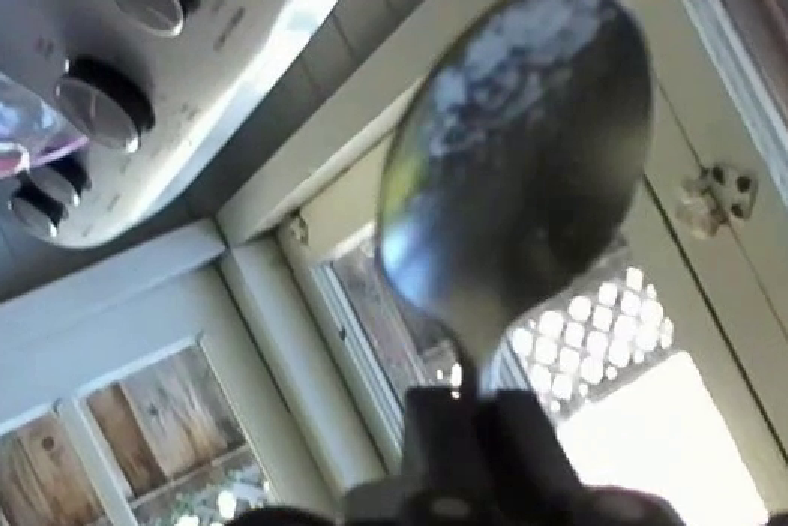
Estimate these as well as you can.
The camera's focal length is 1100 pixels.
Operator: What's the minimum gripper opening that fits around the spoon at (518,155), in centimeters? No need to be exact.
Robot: About 5 centimeters
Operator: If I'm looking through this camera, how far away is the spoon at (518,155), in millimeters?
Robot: About 149 millimeters
